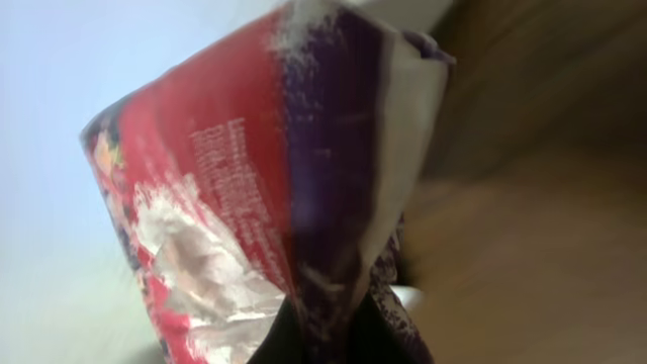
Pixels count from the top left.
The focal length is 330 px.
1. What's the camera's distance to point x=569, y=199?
18.5 cm
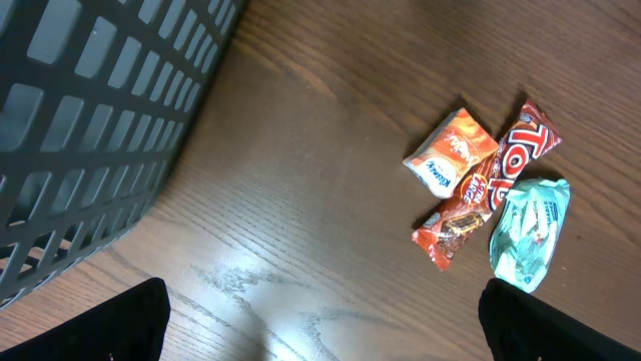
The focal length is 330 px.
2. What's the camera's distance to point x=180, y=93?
24.9 cm
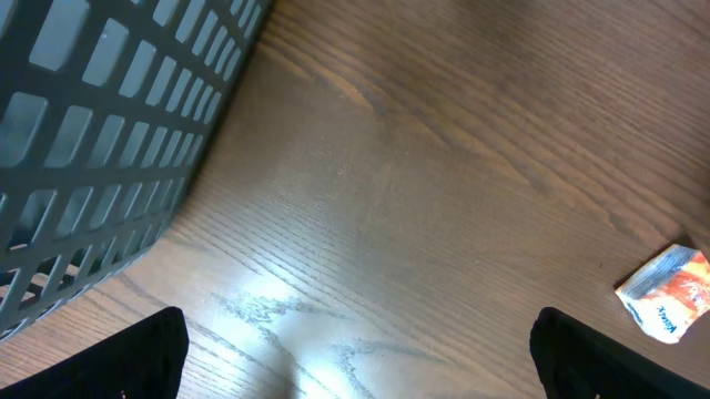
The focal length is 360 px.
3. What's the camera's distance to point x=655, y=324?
32.3 cm
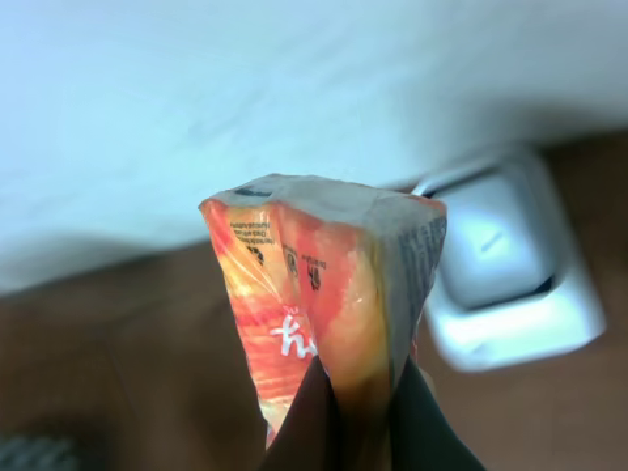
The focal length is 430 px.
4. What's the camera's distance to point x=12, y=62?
27.2 cm
